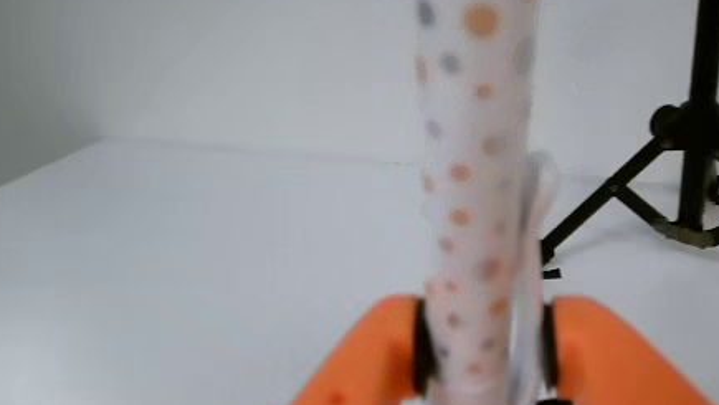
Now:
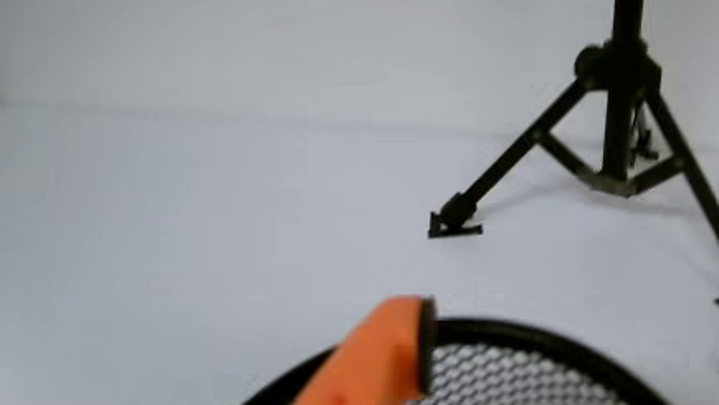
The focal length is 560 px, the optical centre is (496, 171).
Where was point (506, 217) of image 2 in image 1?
[582, 261]
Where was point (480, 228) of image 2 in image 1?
[557, 272]
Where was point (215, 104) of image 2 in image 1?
[302, 144]
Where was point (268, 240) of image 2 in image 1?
[362, 279]
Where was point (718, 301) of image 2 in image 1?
out of view
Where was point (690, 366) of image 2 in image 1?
out of view
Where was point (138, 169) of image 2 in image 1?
[236, 206]
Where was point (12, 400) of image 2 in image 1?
out of view
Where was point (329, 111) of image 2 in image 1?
[408, 152]
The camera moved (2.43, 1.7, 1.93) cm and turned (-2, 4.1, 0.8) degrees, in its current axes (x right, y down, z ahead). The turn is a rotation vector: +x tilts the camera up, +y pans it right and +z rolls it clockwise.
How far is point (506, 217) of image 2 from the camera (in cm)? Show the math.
Match in image 1: (582, 261)
Lens distortion: small
Corrected for the turn = (582, 261) rotated by (2, -4.1, -0.8) degrees = (542, 239)
Parallax in x = 542 - 506 = 36 px
Pixels from centre = 542 - 496 = 46 px
Depth = (focal length * move right - pixels from centre * move ahead) / parallax = (560 * 2.43 - 46 * 1.93) / 36 = (1360.8 - 88.78) / 36 = 1272.02 / 36 = 35.3 cm
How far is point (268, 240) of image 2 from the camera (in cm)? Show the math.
Match in image 1: (362, 279)
Lens distortion: small
Corrected for the turn = (362, 279) rotated by (2, -4.1, -0.8) degrees = (321, 263)
Parallax in x = 321 - 268 = 53 px
Pixels from centre = 321 - 496 = -175 px
Depth = (focal length * move right - pixels from centre * move ahead) / parallax = (560 * 2.43 - (-175) * 1.93) / 53 = (1360.8 - (-337.75)) / 53 = 1698.55 / 53 = 32.0 cm
